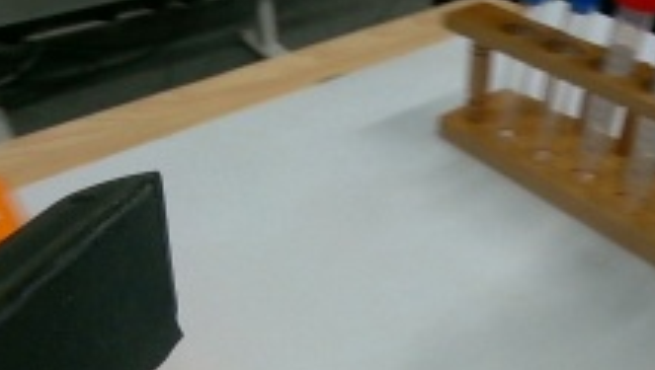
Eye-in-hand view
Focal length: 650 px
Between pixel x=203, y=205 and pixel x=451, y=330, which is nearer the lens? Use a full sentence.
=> For pixel x=451, y=330 versus pixel x=203, y=205, closer to the camera is pixel x=451, y=330.
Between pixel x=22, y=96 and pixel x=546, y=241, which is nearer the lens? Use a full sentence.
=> For pixel x=546, y=241 versus pixel x=22, y=96, closer to the camera is pixel x=546, y=241.
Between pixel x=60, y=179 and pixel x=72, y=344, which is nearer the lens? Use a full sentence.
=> For pixel x=72, y=344 versus pixel x=60, y=179, closer to the camera is pixel x=72, y=344.
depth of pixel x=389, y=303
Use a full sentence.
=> Relative to the camera, pixel x=389, y=303 sits at a depth of 30.7 cm.
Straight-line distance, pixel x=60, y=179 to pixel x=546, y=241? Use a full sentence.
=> Measured in 3D, the distance from pixel x=60, y=179 to pixel x=546, y=241 is 28.6 cm.
